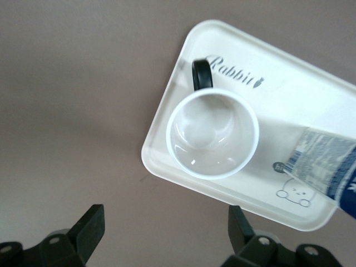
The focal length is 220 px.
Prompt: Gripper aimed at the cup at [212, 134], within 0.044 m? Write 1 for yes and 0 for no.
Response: 0

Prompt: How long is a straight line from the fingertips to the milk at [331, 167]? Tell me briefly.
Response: Distance from the fingertips to the milk at [331, 167]: 0.19 m.

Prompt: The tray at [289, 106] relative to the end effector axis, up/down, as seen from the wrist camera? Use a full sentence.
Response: In the gripper frame, the tray at [289, 106]'s up/down displacement from the approach line is 0.09 m up.

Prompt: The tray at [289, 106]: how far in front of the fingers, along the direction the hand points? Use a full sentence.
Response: Looking down the gripper's axis, the fingertips are behind the tray at [289, 106] by 0.14 m.

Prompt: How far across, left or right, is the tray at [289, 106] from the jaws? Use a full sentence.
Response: I need to move sideways to line up with the tray at [289, 106], and the move is 0.16 m to the right.

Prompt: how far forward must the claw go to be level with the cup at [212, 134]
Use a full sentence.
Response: For the fingertips to be even with the cup at [212, 134], the arm must advance 0.15 m.

